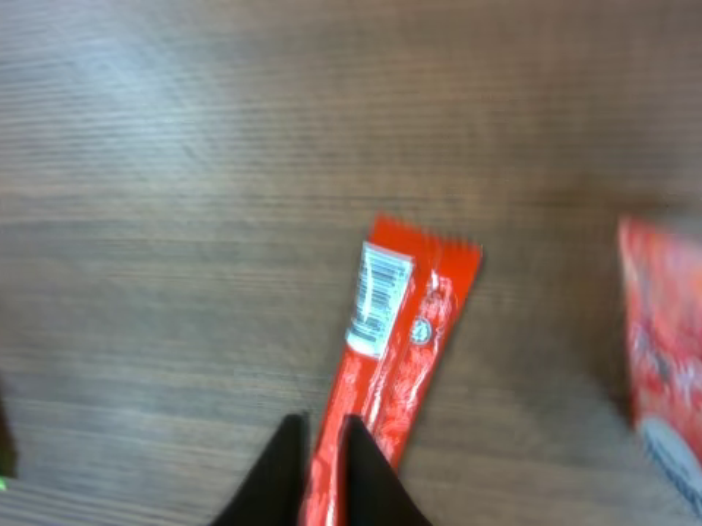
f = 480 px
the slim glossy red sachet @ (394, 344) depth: 15.4 cm
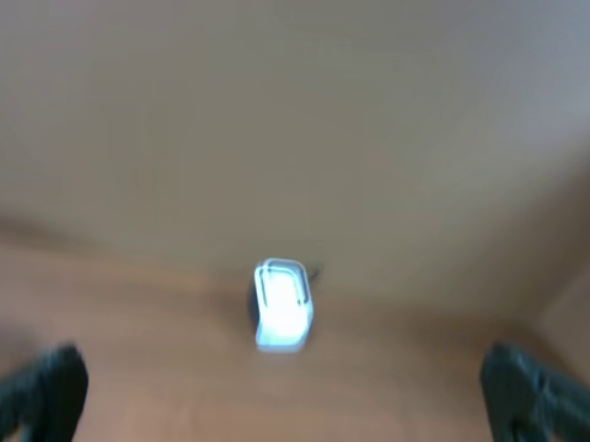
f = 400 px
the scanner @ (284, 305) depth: 68.9 cm
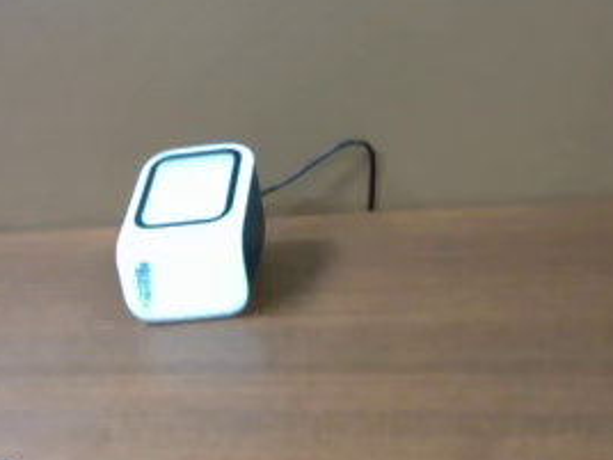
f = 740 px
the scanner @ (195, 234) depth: 50.7 cm
